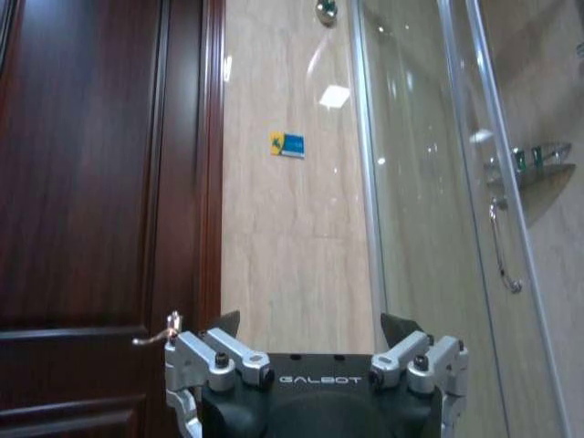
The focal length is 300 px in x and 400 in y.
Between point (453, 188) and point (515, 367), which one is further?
point (453, 188)

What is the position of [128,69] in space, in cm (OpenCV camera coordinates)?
(-54.2, -36.2, 95.5)

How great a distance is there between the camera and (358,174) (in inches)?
41.69

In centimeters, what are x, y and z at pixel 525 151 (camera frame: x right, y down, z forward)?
(100.0, -22.4, 129.4)

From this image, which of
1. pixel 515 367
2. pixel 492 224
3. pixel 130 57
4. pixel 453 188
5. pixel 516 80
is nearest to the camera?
pixel 515 367

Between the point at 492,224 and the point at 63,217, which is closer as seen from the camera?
the point at 492,224

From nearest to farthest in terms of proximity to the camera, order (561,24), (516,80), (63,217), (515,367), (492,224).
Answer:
(515,367), (492,224), (63,217), (561,24), (516,80)

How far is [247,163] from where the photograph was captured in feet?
3.05

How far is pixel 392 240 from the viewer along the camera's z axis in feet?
3.15

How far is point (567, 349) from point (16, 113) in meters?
1.94

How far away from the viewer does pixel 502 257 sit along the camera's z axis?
0.62 metres

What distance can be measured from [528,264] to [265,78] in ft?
2.73

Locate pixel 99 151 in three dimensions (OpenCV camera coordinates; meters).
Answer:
(-0.581, -0.152, 0.874)

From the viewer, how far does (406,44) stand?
0.99 metres

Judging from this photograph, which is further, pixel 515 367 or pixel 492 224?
pixel 492 224

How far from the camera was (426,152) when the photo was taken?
850 millimetres

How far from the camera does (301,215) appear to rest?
949 mm

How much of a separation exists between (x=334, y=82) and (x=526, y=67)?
968mm

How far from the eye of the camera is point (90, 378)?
0.75m

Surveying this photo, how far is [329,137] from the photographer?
3.462 ft

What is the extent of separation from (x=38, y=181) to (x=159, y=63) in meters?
0.44

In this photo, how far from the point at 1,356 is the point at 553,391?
46.31 inches

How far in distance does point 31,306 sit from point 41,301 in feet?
0.07
